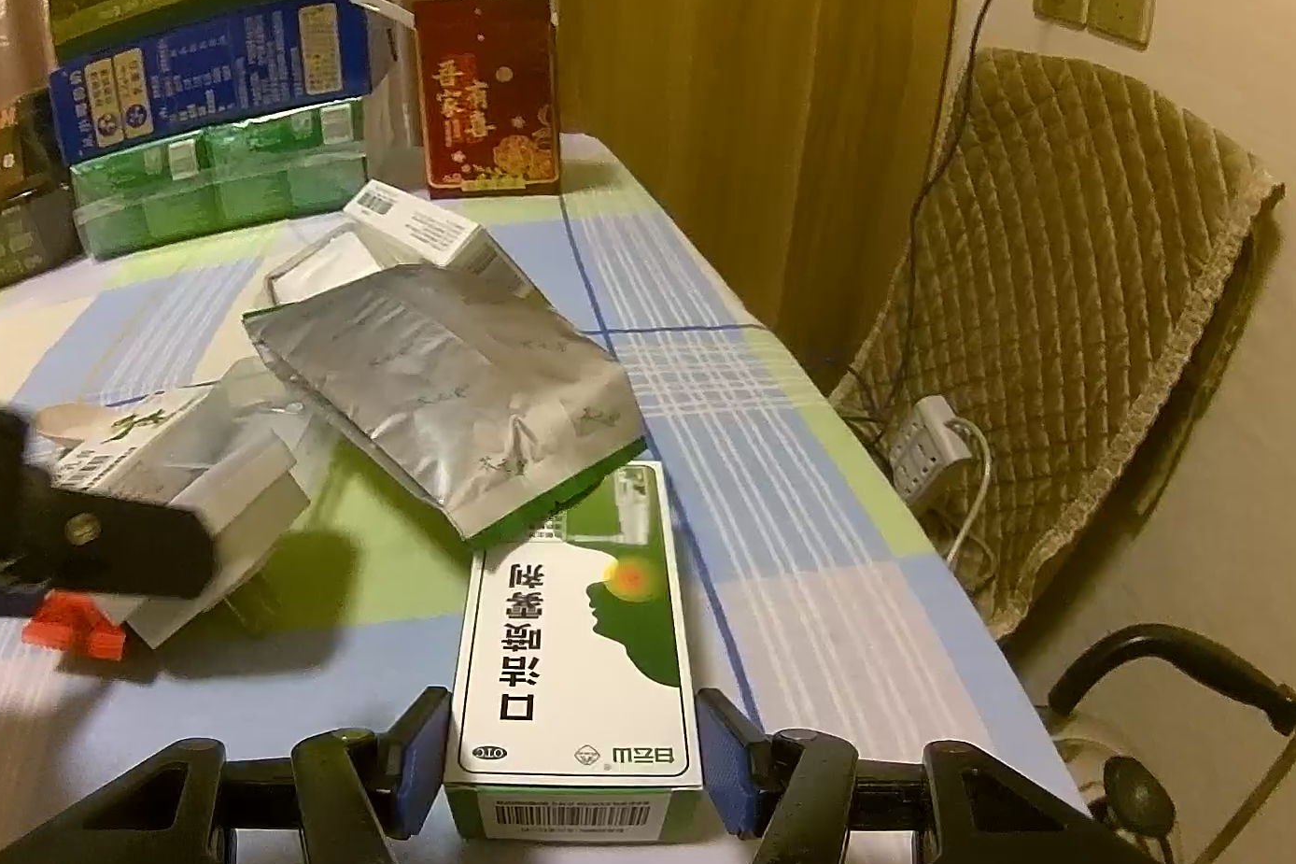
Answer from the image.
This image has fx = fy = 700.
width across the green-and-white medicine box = 49 mm
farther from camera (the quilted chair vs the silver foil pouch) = the quilted chair
